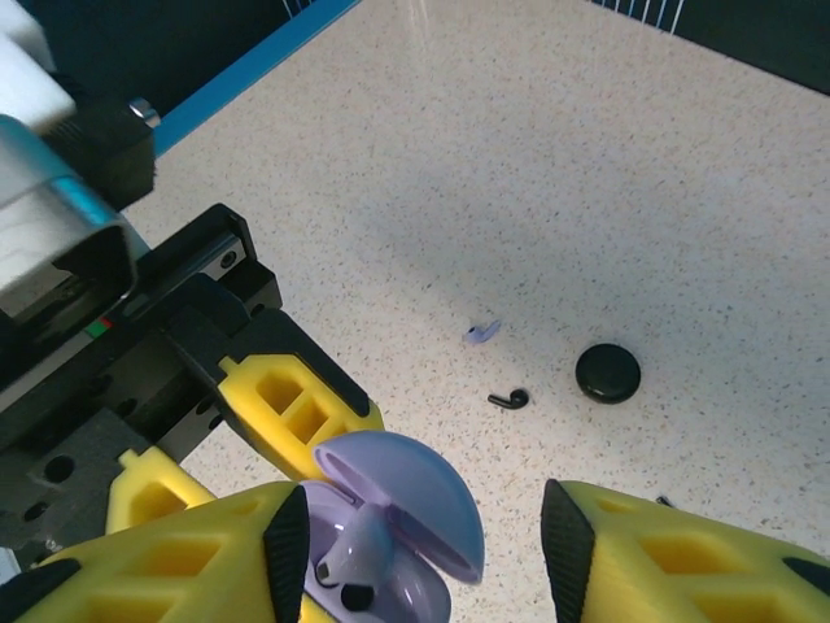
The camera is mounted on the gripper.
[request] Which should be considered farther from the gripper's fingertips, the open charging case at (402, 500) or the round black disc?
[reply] The round black disc
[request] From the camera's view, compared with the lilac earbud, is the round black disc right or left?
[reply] Right
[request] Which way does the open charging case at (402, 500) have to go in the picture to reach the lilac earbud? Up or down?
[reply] Up
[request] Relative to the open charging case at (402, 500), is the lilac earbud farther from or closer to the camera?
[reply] Farther
